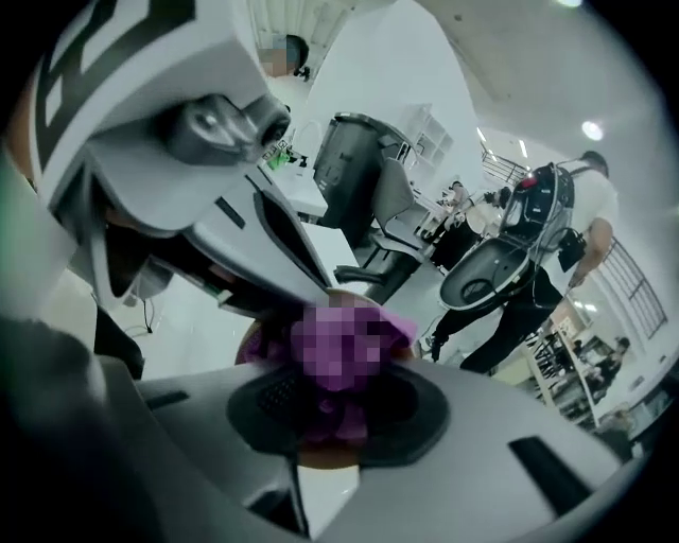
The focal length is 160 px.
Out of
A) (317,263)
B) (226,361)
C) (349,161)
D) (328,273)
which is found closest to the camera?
(317,263)

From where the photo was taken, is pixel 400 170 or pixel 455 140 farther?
pixel 455 140

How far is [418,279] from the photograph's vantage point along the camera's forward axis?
5.334 ft

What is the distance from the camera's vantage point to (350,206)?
1147mm

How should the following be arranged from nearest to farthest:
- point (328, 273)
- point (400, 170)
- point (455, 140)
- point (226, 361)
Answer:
point (226, 361) < point (328, 273) < point (400, 170) < point (455, 140)

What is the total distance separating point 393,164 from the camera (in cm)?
82.7

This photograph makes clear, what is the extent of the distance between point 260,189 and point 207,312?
0.253 meters

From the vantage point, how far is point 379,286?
0.787 feet

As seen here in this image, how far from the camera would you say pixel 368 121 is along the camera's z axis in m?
0.774

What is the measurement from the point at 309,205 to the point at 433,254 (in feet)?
7.880

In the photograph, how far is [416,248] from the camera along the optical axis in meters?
1.086

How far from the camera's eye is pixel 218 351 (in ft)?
0.598

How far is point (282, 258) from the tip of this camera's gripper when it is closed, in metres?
0.072

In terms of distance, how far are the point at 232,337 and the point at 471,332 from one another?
196.9 centimetres

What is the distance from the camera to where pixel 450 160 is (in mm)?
2042

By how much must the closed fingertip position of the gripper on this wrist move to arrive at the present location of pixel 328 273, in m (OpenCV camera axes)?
(-0.023, -0.041, 0.286)

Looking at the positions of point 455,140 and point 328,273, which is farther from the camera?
point 455,140

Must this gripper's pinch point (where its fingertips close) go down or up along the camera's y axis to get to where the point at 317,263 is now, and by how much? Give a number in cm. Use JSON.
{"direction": "up", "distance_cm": 5.6}

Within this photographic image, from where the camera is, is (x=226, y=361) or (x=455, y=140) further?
(x=455, y=140)

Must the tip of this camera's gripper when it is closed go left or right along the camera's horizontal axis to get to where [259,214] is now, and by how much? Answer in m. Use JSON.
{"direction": "left", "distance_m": 0.027}

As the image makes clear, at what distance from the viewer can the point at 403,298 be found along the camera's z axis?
1.287 metres

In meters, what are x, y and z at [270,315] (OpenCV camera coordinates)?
(-0.035, 0.024, 0.075)

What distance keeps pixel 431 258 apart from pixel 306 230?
2393mm

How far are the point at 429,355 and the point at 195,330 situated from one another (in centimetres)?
121.3

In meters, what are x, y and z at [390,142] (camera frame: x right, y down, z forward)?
(0.333, -0.829, 0.867)

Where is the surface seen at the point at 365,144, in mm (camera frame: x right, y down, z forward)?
(163, -803, 880)

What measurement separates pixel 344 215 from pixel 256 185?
1.180 meters
